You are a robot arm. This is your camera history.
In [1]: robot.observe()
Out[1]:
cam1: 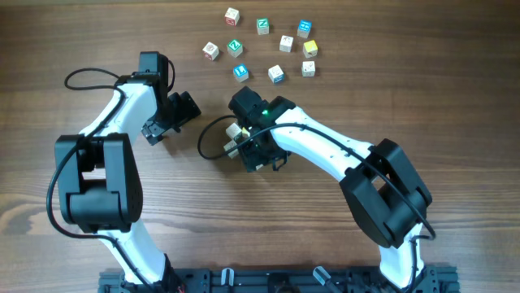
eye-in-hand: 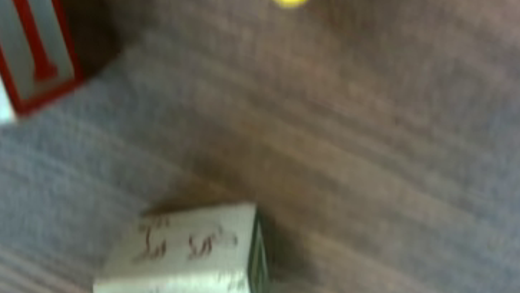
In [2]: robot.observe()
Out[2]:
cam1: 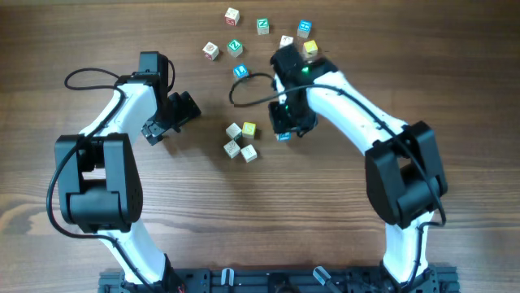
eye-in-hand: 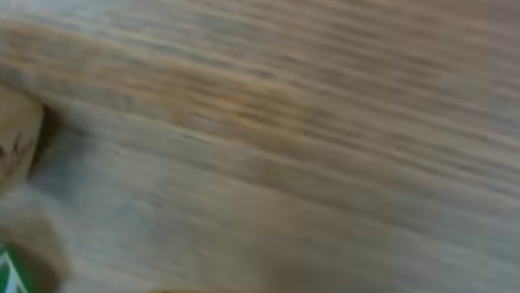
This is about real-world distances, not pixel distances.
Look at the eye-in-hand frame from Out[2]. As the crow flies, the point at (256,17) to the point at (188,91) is 2.6 cm.
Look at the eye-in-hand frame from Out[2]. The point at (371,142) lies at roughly 12.4 cm from the camera.
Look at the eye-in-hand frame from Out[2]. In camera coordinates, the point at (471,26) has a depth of 11.2 cm.
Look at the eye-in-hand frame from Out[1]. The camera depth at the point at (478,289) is 11.2 cm.
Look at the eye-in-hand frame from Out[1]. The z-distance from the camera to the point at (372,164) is 10.3 cm.
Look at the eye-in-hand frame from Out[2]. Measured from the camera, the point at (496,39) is 11.3 cm away.
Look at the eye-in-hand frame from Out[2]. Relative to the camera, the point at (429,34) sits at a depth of 11.4 cm.
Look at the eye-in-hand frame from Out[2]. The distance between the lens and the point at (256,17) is 11.6 cm.
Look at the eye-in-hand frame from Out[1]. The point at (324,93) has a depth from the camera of 9.8 cm.
